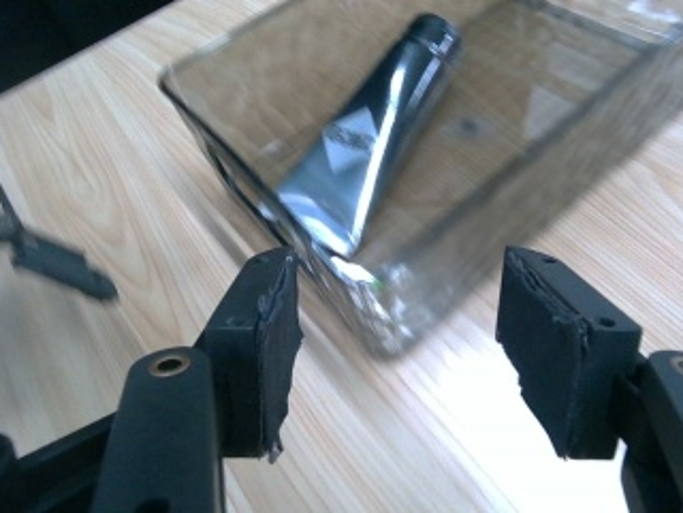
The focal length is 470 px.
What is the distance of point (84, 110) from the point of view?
1.153 feet

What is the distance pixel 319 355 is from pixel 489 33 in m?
0.243

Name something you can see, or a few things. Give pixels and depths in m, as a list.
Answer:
- tube [368, 150]: 0.237 m

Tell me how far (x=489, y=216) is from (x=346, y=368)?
0.296 ft

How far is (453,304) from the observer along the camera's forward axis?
0.676 feet

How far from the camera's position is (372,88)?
0.808ft

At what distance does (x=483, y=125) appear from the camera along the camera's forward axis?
0.264 m

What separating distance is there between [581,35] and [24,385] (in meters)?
0.377

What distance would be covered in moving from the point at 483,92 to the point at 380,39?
2.79 inches

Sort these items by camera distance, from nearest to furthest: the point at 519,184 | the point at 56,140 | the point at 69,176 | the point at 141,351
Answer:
the point at 519,184 → the point at 141,351 → the point at 69,176 → the point at 56,140

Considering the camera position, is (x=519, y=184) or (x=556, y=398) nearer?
(x=556, y=398)

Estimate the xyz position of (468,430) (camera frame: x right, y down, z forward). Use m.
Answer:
(0.051, 0.070, 0.183)

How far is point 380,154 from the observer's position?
23.6 cm

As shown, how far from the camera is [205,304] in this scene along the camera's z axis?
23.9cm

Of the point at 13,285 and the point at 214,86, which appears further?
the point at 13,285

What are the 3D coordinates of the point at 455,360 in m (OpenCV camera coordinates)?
(0.049, 0.045, 0.199)

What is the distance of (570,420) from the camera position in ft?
0.239

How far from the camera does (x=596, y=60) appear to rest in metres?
0.275
